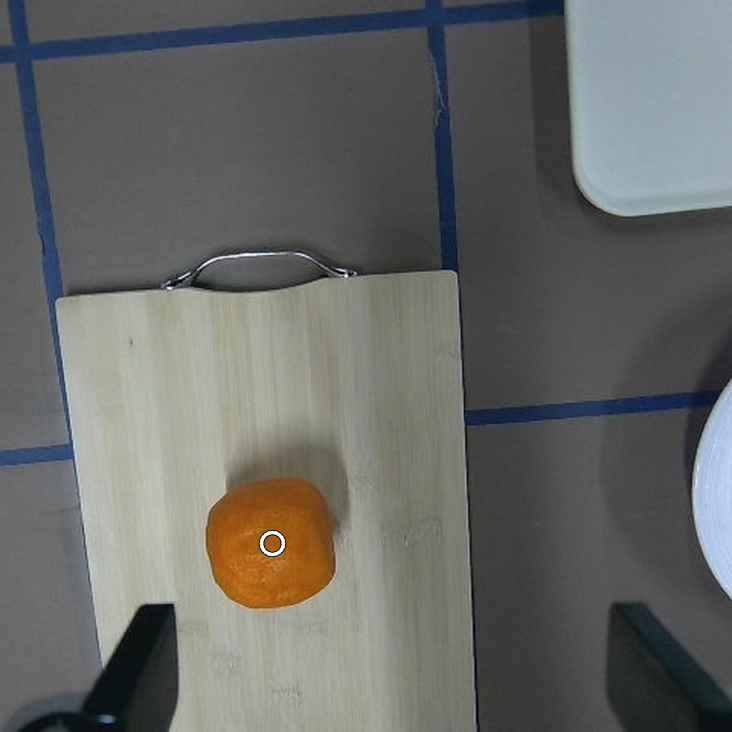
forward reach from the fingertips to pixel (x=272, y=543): 210 mm
